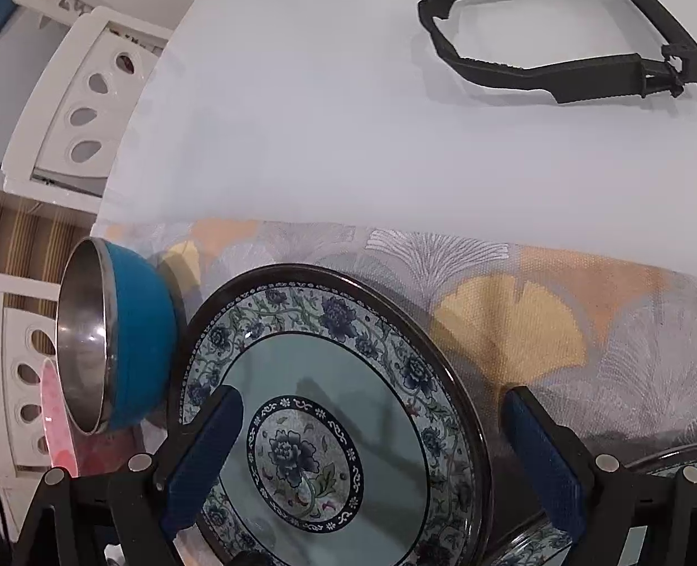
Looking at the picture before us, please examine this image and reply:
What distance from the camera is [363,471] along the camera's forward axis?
121mm

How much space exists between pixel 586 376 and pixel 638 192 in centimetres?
6.9

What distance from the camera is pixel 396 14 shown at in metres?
0.167

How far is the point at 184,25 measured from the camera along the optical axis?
0.358 metres

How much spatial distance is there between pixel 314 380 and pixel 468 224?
8.5 cm

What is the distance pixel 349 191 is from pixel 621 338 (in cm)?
12.3

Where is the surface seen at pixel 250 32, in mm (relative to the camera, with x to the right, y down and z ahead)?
(-94, -231, 244)

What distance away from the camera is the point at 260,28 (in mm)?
237

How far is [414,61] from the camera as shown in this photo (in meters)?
0.154

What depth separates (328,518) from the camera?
4.95 inches

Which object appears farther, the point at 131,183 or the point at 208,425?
the point at 131,183

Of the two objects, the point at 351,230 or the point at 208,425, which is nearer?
the point at 208,425

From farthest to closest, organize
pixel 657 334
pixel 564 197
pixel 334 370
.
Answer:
pixel 334 370
pixel 564 197
pixel 657 334

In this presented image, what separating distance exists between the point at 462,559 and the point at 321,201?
0.520 ft

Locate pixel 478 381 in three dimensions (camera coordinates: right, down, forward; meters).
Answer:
(0.044, 0.034, 0.108)

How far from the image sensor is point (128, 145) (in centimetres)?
33.1

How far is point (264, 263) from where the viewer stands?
0.528ft

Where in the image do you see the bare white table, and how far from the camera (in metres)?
(307,96), 0.183 metres
